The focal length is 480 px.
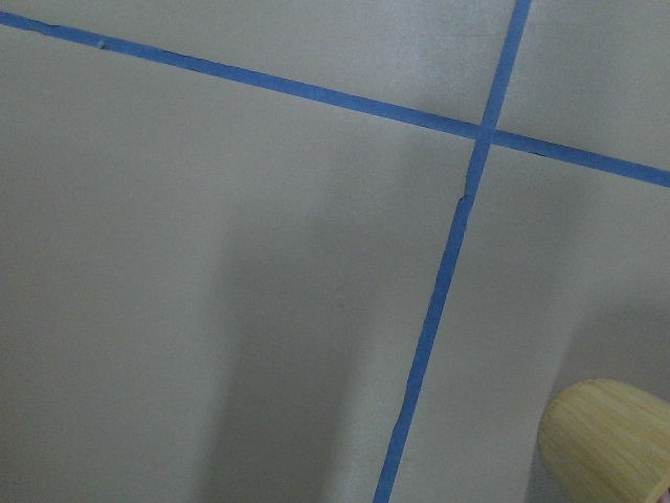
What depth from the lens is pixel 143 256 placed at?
35.3cm

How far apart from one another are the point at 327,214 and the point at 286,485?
192 mm

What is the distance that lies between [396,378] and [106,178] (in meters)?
0.255

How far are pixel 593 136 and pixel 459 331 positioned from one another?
157 mm

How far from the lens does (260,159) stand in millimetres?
345

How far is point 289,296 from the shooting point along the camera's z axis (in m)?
0.341

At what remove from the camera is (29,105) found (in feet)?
1.201

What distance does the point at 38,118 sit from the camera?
36.5 centimetres

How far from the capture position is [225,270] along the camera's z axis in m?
0.346

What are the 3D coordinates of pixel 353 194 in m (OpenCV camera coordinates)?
(0.012, -0.039, 0.337)

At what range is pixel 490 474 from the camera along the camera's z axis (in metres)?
0.323

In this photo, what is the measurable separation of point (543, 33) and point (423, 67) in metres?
0.083

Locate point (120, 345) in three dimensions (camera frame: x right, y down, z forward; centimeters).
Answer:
(-15.8, 7.0, 35.4)

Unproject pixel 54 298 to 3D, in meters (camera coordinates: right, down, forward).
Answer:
(-0.210, 0.036, 0.361)

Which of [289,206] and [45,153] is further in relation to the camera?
[45,153]

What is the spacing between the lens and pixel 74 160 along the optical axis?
1.184 feet

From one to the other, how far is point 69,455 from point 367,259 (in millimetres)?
264

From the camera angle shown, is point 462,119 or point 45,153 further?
point 45,153

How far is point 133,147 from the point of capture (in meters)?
0.356

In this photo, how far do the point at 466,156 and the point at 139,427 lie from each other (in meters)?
0.301
